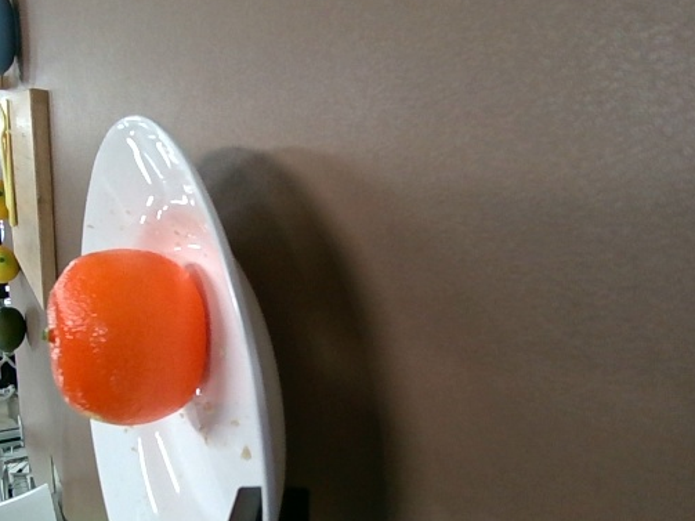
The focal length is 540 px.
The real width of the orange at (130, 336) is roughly 6.1 centimetres.
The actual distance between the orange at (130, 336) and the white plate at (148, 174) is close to 6.7 centimetres.
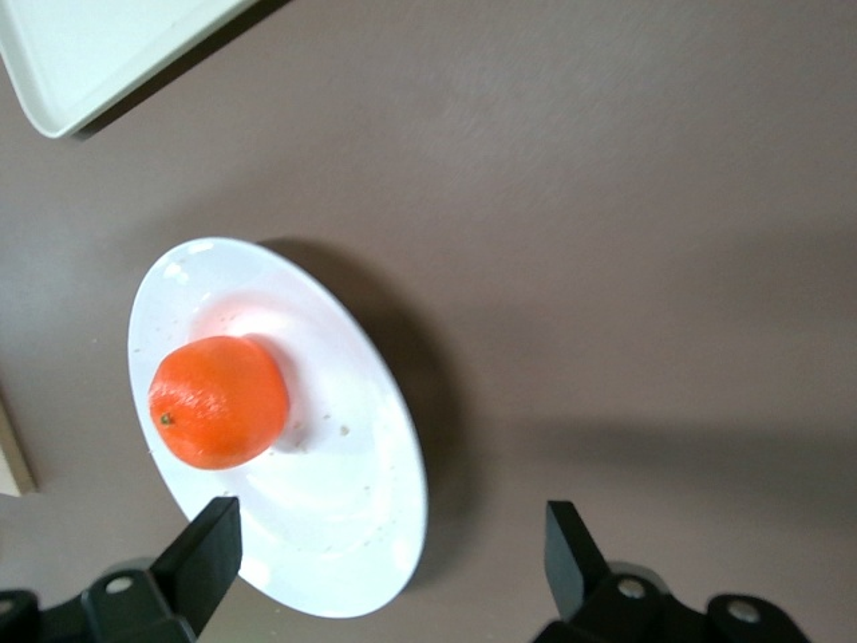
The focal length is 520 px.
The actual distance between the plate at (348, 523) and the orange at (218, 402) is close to 10.0 centimetres.
